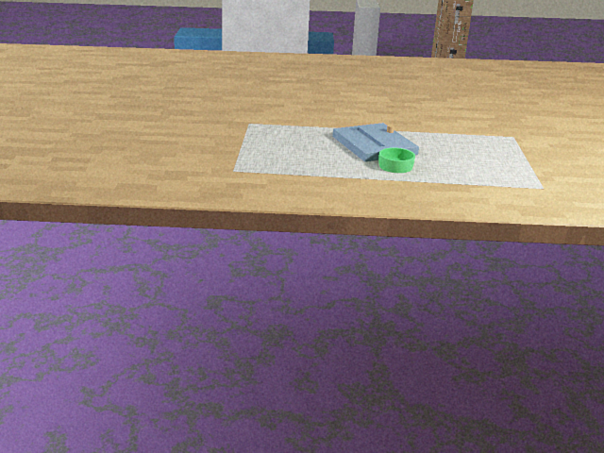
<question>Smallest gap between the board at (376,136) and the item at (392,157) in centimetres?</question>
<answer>0.4 centimeters</answer>
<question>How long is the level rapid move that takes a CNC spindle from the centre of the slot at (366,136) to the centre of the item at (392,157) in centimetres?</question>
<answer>9.2 centimeters</answer>
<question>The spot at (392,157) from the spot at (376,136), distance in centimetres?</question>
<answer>6.8 centimeters</answer>
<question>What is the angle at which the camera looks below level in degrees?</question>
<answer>28 degrees</answer>
